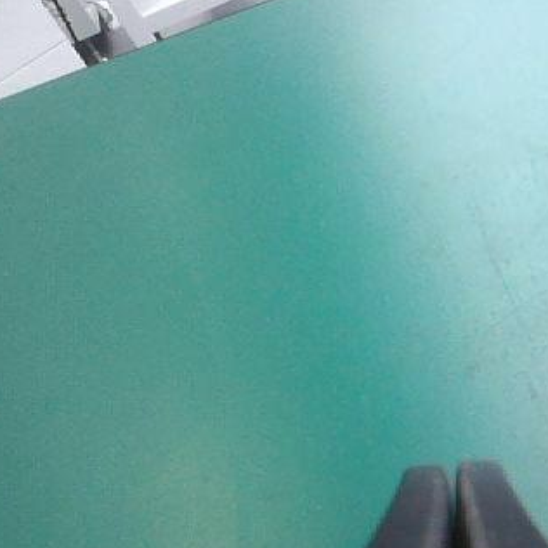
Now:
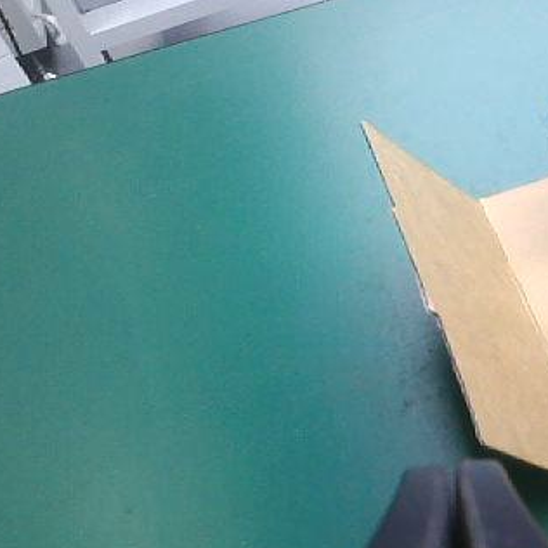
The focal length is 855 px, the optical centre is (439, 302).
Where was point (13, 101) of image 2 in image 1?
[70, 85]
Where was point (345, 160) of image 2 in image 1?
[399, 124]
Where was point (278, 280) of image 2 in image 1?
[337, 247]
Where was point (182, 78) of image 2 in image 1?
[233, 51]
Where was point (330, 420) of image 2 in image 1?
[396, 384]
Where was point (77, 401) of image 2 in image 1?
[149, 374]
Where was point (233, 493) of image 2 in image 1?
[304, 459]
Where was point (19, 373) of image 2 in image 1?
[93, 349]
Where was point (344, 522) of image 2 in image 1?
hidden
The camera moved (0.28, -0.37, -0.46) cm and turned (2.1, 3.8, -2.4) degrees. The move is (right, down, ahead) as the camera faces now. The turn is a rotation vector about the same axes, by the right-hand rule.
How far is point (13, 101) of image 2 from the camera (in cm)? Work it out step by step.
Same point in image 1: (70, 85)
Lens distortion: small
Corrected for the turn = (70, 85) rotated by (-2.1, -3.8, 2.4) degrees = (14, 95)
Shift in y = 95 - 101 = -6 px, too small to triangulate
Depth by eye ≈ 64.3 cm
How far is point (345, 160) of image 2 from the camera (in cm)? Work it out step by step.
Same point in image 1: (399, 124)
Lens distortion: small
Corrected for the turn = (399, 124) rotated by (-2.1, -3.8, 2.4) degrees = (349, 153)
Shift in y = 153 - 160 = -7 px, too small to triangulate
Depth by eye ≈ 54.8 cm
